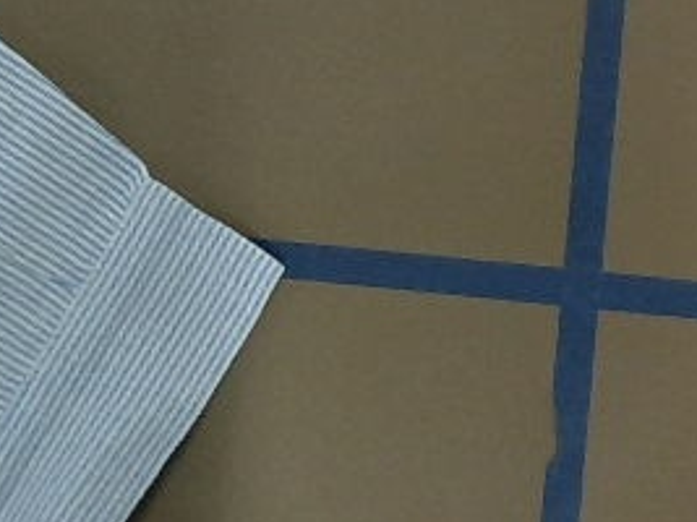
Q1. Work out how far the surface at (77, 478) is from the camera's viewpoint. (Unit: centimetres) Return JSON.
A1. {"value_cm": 31.4}

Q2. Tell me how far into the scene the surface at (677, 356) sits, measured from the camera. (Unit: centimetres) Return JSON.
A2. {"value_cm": 33.3}

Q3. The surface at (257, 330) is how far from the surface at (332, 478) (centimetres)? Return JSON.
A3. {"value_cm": 4.4}

